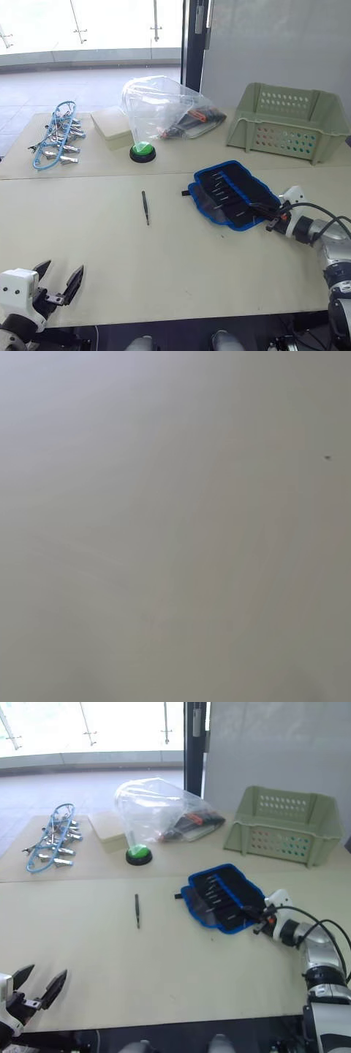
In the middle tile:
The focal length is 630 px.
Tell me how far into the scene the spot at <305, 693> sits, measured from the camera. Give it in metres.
Around 0.13 m
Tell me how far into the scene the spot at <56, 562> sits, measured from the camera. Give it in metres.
Around 0.16 m
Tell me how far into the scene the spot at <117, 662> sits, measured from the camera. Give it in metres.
Around 0.13 m
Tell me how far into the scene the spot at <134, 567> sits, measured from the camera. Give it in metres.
Around 0.16 m
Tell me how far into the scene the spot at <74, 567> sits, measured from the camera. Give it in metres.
Around 0.15 m
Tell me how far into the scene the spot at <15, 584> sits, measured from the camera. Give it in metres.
Around 0.15 m
